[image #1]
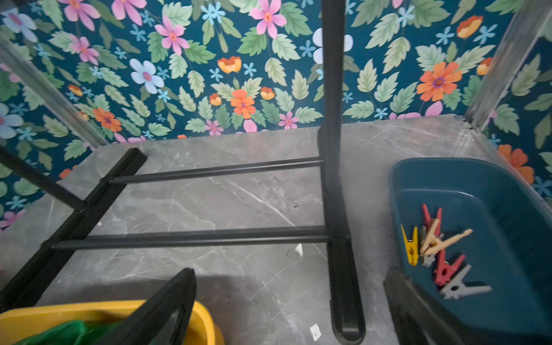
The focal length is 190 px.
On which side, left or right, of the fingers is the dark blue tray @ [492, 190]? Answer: Right.
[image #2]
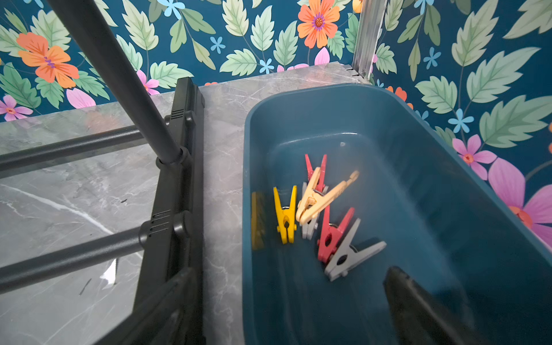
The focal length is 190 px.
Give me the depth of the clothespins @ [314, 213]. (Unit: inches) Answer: ~7.6 inches.
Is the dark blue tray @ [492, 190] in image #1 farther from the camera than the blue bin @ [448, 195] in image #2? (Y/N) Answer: Y.
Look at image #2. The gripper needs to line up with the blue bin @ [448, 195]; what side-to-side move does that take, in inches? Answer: 5.3 inches to the right.
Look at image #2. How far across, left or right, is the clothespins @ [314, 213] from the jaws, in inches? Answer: 1.1 inches to the right.
